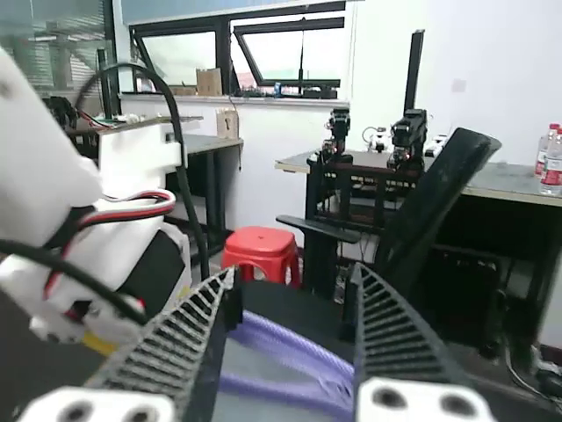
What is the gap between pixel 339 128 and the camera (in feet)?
3.942

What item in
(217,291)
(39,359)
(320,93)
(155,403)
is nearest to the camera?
(155,403)

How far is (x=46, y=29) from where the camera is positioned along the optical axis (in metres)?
2.471

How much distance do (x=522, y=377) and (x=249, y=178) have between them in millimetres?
1609

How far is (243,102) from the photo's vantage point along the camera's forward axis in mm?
2195

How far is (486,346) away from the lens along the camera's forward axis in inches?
67.90

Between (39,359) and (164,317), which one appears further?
(39,359)

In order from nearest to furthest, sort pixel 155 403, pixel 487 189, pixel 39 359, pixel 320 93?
pixel 155 403
pixel 39 359
pixel 487 189
pixel 320 93

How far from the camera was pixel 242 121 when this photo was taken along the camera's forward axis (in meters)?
2.243

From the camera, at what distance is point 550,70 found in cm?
150.1

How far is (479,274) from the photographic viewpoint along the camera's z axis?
162.3 cm

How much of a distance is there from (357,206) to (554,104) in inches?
36.20

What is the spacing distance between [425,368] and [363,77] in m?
1.921

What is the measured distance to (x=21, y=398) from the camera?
379 millimetres

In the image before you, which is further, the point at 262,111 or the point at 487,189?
the point at 262,111

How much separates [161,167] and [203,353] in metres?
0.175

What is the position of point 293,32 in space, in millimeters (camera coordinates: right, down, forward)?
(89, -868, 1984)

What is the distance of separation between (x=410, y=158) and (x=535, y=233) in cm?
73.6

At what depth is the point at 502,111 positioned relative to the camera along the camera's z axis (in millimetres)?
1618

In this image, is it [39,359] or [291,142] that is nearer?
[39,359]

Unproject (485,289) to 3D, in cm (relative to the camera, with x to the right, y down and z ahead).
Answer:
(85.3, 33.8, 162.8)

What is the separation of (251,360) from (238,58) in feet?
6.592

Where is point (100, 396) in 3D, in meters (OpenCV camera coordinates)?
(-0.033, 0.035, 0.074)
